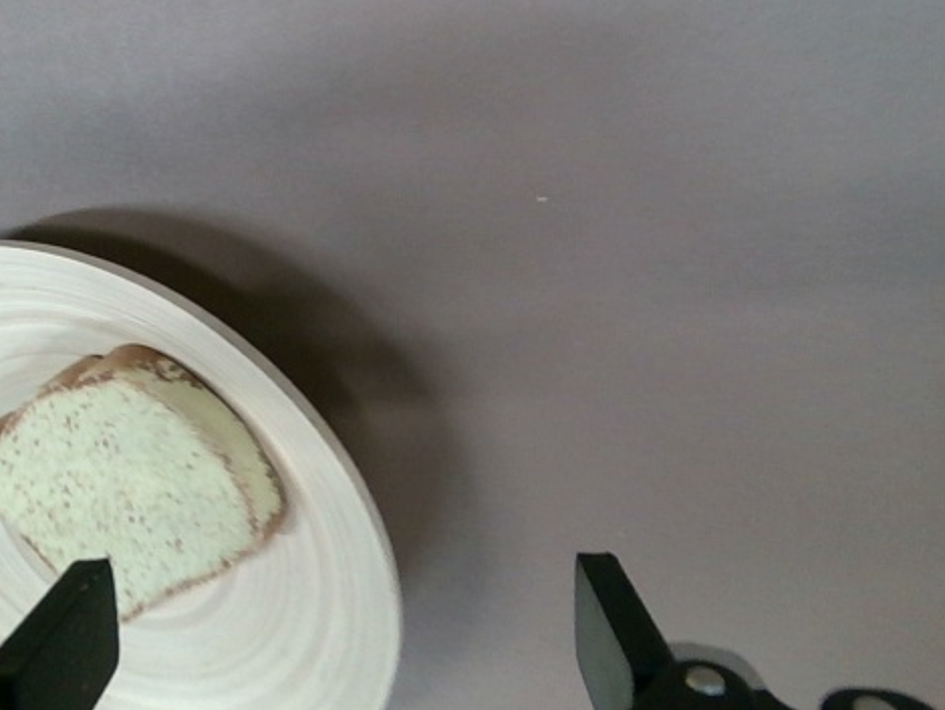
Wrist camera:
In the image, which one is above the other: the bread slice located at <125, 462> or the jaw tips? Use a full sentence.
The bread slice located at <125, 462> appears above the jaw tips in the image.
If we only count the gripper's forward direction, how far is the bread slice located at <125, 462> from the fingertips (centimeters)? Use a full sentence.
For the fingertips to be even with the bread slice located at <125, 462>, the arm must advance 15.7 centimeters.
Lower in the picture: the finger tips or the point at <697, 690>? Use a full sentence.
The point at <697, 690> is lower in the picture.
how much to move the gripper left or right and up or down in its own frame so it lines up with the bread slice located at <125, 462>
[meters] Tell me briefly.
Move the gripper 0.100 meters left and 0.032 meters down.
